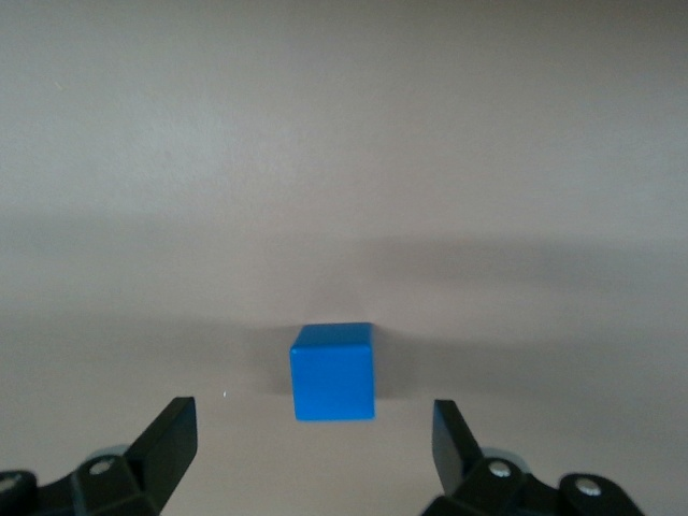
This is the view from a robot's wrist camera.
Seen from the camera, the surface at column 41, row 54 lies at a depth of 284 millimeters.
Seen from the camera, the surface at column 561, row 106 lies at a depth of 269 millimeters.
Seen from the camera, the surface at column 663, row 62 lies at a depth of 261 millimeters.
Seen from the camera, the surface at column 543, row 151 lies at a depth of 274 millimeters.
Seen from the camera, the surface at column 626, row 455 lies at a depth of 303 millimeters.
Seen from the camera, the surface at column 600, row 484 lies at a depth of 96 millimeters.
